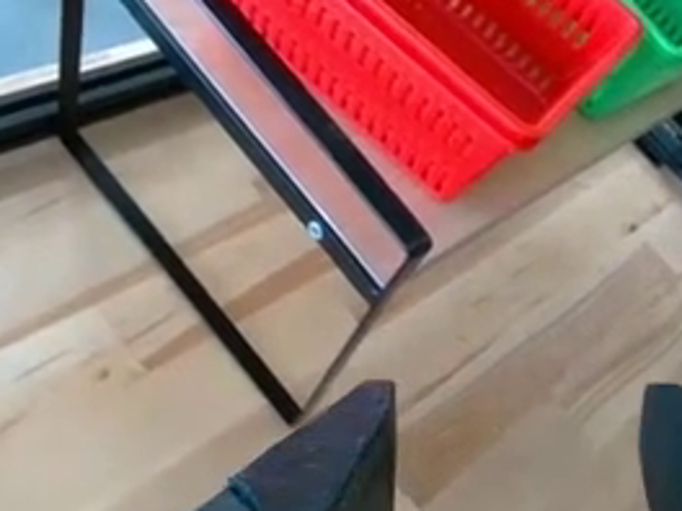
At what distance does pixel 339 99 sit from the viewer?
0.334 m

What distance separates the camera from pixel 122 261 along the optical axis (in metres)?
0.443

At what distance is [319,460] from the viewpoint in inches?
3.18

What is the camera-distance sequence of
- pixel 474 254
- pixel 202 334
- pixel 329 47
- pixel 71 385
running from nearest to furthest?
pixel 329 47 → pixel 71 385 → pixel 202 334 → pixel 474 254

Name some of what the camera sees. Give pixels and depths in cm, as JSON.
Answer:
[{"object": "shelf", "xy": [226, 65], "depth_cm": 33.5}]

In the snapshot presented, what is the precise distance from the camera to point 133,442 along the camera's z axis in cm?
39.3

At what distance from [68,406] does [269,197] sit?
0.167m

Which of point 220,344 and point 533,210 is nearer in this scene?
point 220,344

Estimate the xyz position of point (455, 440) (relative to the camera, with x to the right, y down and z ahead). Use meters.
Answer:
(0.063, 0.100, 0.448)

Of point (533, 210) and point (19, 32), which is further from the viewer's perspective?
point (19, 32)

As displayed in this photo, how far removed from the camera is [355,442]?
0.278ft

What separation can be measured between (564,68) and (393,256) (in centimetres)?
11.5

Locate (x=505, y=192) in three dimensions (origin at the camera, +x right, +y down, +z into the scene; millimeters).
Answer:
(70, -27, 350)

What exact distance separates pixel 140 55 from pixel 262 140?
0.204 meters

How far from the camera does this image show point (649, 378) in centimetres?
52.0

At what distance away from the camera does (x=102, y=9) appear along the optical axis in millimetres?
477

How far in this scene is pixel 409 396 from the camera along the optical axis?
1.490 feet

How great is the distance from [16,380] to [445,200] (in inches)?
8.26
